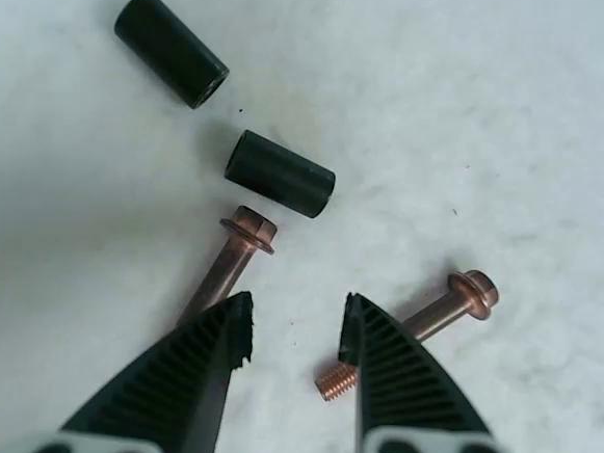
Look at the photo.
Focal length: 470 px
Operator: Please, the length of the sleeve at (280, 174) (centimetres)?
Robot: about 3.4 cm
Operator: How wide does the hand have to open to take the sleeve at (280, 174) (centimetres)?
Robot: about 1.7 cm
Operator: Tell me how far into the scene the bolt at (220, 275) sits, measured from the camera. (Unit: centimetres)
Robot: about 15.7 cm
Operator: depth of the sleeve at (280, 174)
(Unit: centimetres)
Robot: about 15.1 cm
